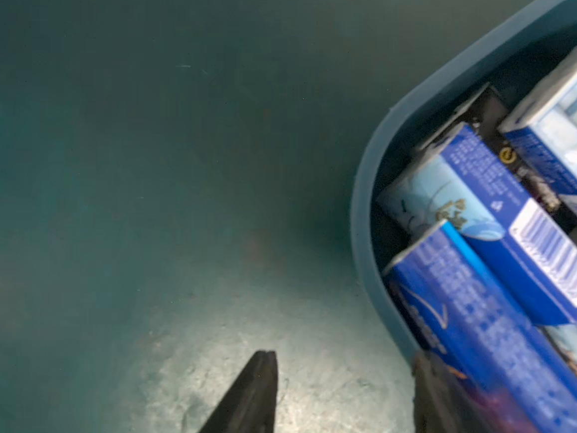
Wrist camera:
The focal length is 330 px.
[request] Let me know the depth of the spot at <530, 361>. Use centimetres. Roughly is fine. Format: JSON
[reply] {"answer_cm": 10}
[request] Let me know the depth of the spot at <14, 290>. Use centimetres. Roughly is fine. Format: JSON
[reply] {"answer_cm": 18}
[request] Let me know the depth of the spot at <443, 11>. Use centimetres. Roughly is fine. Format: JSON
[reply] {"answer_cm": 16}
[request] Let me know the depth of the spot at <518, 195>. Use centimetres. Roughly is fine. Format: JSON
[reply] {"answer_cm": 10}
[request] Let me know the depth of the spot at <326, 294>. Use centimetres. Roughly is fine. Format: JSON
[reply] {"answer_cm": 17}
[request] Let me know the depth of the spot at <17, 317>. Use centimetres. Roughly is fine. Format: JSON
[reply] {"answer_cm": 18}
